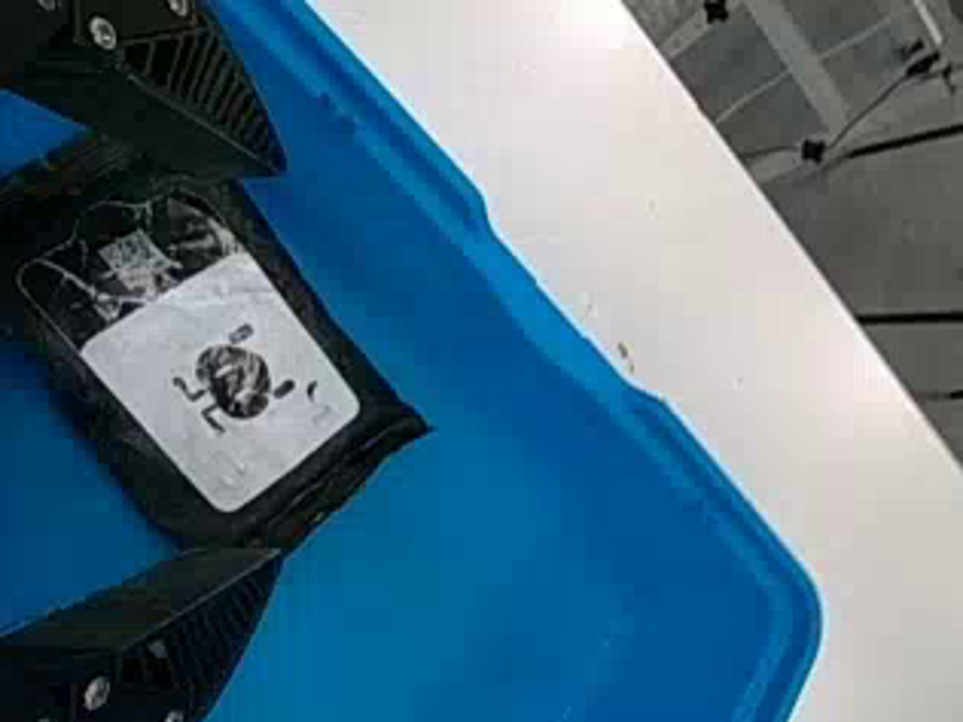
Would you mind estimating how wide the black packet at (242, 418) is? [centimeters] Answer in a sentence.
The real-world width of the black packet at (242, 418) is close to 8.0 cm.
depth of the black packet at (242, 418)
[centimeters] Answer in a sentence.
In camera coordinates, the black packet at (242, 418) has a depth of 20.5 cm.
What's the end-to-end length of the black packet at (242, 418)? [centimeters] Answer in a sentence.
The object referred to as the black packet at (242, 418) is roughly 13.4 cm long.
